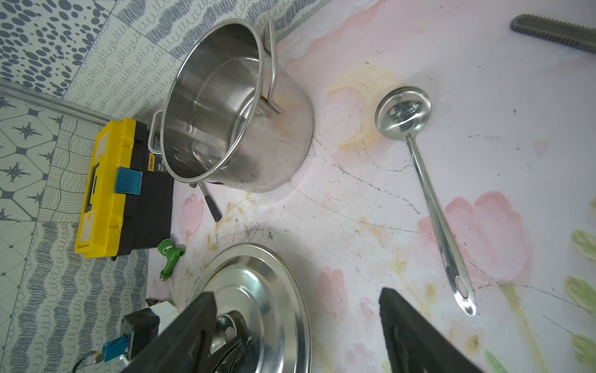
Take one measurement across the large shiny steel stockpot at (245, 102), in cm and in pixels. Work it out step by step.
True size ≈ 29.3 cm
Endpoints: (170, 92), (312, 112)
Size in the image = √((312 − 170)² + (112 − 92)²) = 143 px
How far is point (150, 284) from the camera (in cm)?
65.8
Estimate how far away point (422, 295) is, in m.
0.28
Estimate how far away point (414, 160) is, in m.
0.31
